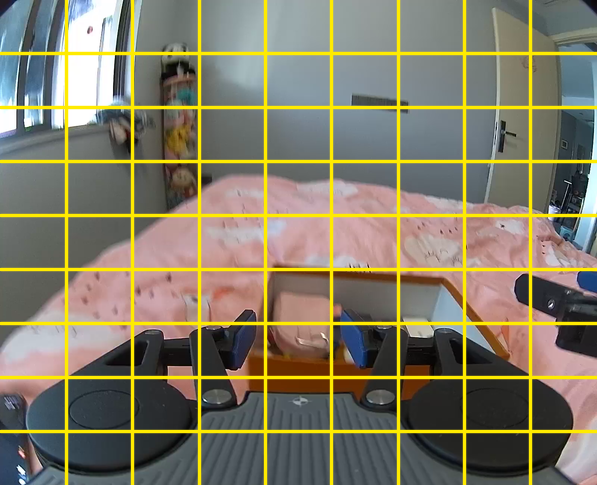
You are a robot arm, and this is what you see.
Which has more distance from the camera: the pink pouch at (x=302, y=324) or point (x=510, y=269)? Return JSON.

{"estimate": "point (x=510, y=269)"}

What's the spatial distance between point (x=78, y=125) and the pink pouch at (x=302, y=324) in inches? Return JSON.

{"estimate_in": 61.7}

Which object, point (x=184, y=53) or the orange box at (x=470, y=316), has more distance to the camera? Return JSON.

{"estimate": "point (x=184, y=53)"}

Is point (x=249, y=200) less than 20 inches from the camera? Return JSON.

{"estimate": false}

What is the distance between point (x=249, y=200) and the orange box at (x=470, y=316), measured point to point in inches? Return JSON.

{"estimate_in": 32.9}

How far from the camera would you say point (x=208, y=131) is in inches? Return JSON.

{"estimate_in": 78.2}

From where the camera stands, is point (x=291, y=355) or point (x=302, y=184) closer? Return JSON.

{"estimate": "point (x=291, y=355)"}

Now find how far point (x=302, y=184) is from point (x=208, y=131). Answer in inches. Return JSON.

{"estimate_in": 48.7}

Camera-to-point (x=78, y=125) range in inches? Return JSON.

{"estimate_in": 40.6}

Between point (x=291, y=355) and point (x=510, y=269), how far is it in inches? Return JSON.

{"estimate_in": 26.3}

